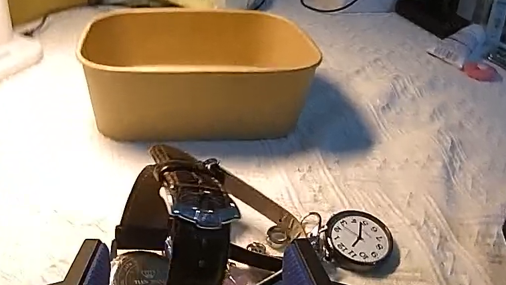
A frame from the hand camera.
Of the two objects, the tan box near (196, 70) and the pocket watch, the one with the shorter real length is the pocket watch.
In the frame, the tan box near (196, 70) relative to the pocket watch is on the left.
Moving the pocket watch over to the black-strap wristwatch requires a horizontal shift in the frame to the left.
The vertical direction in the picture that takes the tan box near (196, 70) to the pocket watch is down.
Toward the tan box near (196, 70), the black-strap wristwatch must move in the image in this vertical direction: up.
